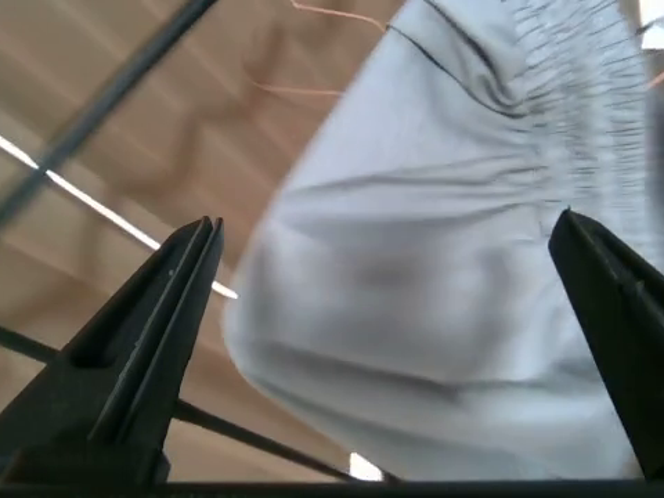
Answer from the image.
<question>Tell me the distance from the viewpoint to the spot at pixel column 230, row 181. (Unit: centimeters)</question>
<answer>76.5 cm</answer>
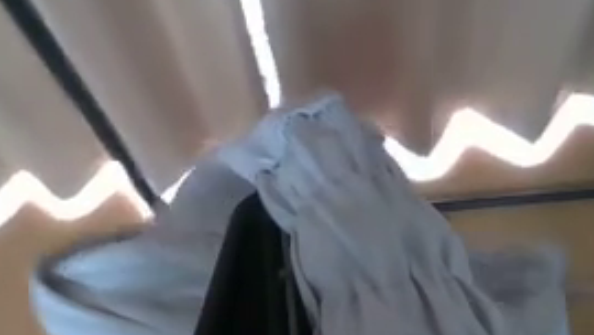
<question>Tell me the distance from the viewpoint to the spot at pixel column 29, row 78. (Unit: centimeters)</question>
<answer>100.0 cm</answer>
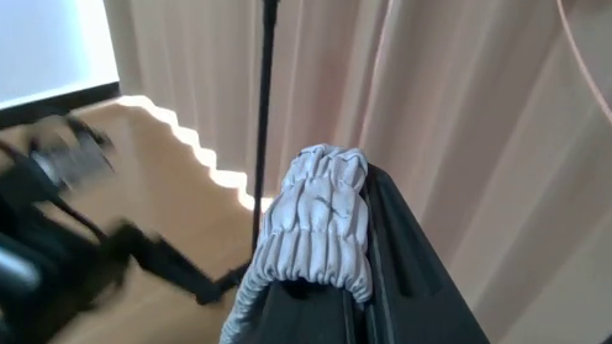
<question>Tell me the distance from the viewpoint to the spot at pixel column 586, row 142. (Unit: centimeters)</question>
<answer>60.9 cm</answer>
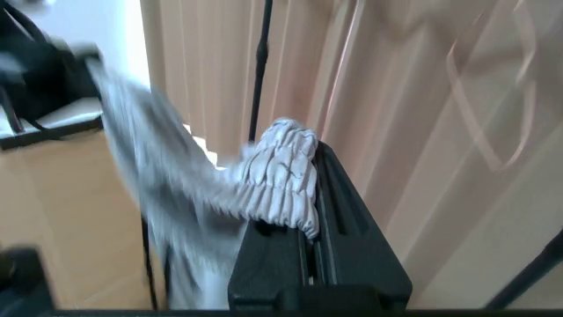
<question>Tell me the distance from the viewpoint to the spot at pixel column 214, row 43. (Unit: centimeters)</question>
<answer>101.0 cm</answer>
